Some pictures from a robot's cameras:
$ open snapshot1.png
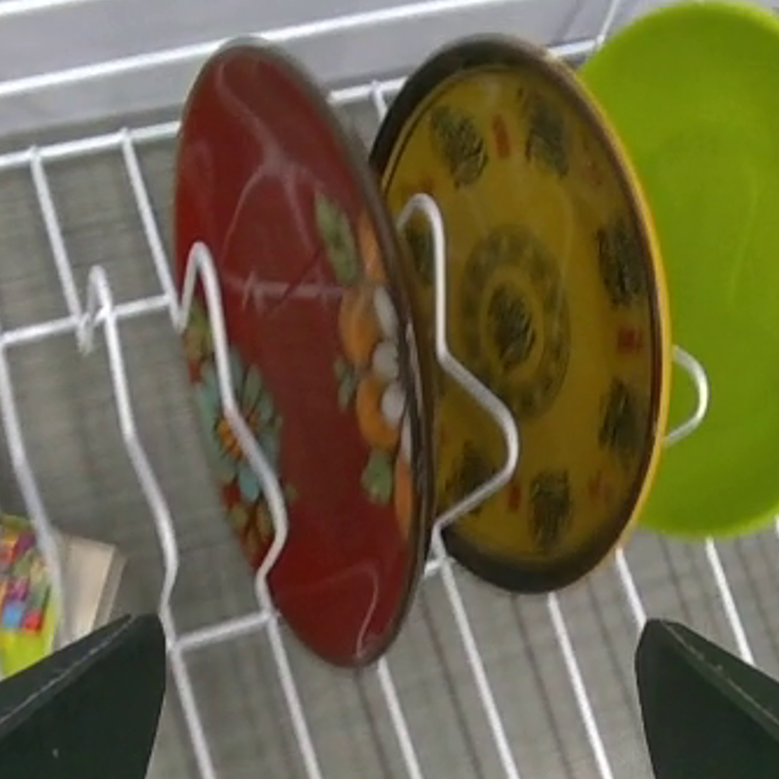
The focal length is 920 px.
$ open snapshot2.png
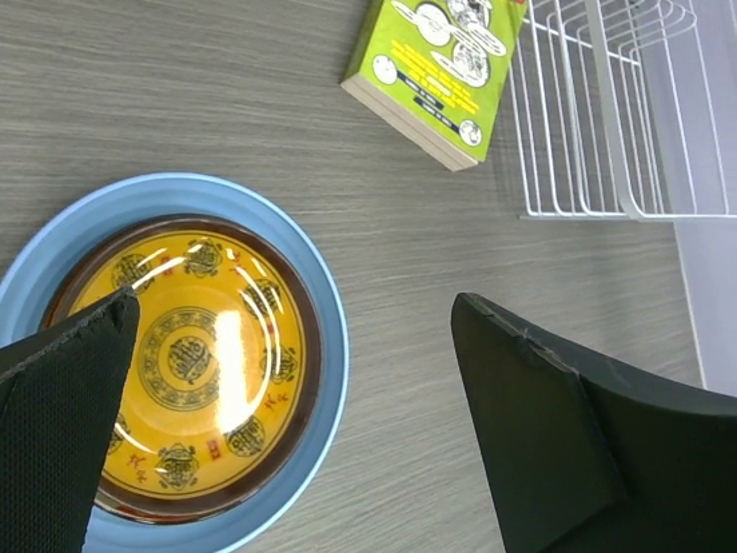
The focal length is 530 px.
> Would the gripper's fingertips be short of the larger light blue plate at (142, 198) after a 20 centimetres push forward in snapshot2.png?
No.
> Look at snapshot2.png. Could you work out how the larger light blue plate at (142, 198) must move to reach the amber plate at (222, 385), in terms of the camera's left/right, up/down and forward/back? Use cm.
4.0 centimetres right, 10.2 centimetres down, 1.3 centimetres forward.
